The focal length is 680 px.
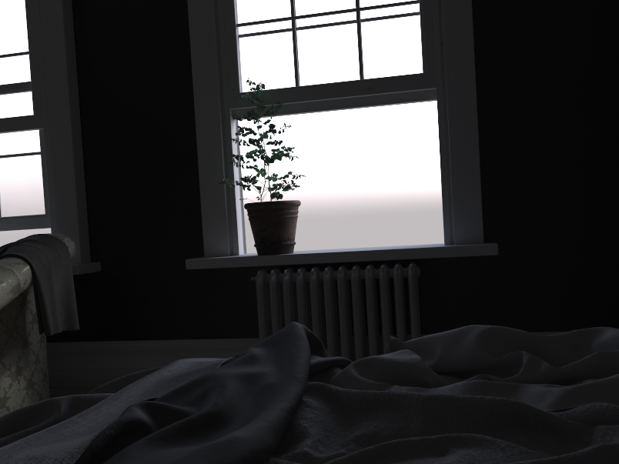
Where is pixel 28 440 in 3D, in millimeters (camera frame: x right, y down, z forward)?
(-548, 407, 1312)

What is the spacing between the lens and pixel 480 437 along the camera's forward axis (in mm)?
1173

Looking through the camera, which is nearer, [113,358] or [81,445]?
[81,445]

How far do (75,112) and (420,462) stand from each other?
4.38 m

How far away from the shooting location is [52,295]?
3.69 m

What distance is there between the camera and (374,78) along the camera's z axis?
173 inches

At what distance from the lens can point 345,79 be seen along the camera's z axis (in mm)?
4460

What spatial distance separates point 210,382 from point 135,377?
0.54 metres

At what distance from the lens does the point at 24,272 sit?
11.5 ft

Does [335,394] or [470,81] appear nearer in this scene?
[335,394]

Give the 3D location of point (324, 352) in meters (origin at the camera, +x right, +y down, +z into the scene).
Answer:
(0.05, 0.37, 2.09)

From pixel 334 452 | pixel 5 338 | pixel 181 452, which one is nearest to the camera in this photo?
pixel 181 452

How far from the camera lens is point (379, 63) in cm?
441

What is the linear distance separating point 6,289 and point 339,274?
189 centimetres

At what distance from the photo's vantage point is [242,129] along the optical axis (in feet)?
14.2

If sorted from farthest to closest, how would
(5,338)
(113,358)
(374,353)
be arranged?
1. (113,358)
2. (374,353)
3. (5,338)

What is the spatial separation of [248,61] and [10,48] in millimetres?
1813

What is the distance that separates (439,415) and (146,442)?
563 millimetres

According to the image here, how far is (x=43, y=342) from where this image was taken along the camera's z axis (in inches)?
159

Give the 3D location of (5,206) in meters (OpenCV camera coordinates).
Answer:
(-2.28, -0.19, 5.07)

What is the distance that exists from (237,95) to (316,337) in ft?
9.29

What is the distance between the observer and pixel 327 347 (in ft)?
13.9
